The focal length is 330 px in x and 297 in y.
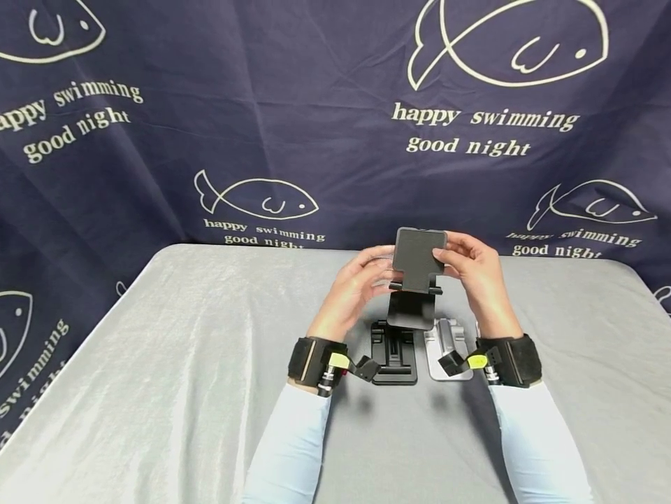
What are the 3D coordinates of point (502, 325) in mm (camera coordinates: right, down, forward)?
(186, 91, 346)

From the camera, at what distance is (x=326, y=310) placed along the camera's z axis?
408mm

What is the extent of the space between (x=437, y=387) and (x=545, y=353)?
0.201 metres

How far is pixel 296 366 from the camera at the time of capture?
15.37 inches

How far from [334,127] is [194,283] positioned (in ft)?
1.384

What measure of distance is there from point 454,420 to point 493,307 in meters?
0.212

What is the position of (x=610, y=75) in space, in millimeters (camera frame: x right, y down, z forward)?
(350, -248, 381)

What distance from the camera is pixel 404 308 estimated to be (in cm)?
49.6

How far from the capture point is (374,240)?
25.88 inches

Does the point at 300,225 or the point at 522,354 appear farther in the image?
the point at 300,225

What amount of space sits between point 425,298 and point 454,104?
313mm

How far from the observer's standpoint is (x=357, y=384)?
0.490 metres

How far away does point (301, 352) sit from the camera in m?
0.394

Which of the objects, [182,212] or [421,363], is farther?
[182,212]

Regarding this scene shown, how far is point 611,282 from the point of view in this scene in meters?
0.605

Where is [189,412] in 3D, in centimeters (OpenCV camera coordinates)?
(-20.1, 24.6, 47.6)

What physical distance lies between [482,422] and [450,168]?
0.417m

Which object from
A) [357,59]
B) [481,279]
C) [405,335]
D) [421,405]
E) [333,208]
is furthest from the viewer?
[333,208]

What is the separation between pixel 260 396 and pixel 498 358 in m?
0.337

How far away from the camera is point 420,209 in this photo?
0.580 m

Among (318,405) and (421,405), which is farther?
(421,405)

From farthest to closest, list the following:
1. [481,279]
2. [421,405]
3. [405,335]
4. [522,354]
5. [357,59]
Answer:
[405,335]
[421,405]
[357,59]
[481,279]
[522,354]

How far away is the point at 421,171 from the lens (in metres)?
0.518
